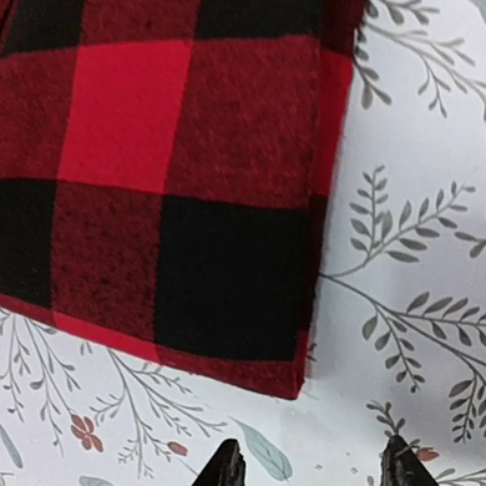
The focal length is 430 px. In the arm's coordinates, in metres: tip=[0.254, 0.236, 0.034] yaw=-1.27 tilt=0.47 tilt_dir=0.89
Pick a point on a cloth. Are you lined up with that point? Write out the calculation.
Cloth: pixel (122, 106)
Spot straight below the gripper: (336, 409)
Offset right in the picture ≈ -0.052 m
Offset up in the picture ≈ 0.089 m
Picture right, in the arm's axes = (cos(yaw), sin(yaw)) = (cos(-1.27), sin(-1.27)) = (0.296, -0.955)
Picture up, in the arm's axes = (-sin(yaw), cos(yaw)) = (0.955, 0.296)
Move = offset right × picture right + offset up × picture up = -0.052 × (0.296, -0.955) + 0.089 × (0.955, 0.296) = (0.070, 0.076) m
Goal = tip + move = (0.254, 0.236) + (0.070, 0.076) = (0.324, 0.312) m
Distance to move = √(0.070² + 0.076²) = 0.103 m
Lined up (within 0.02 m)? 0.103 ≥ 0.02, so no
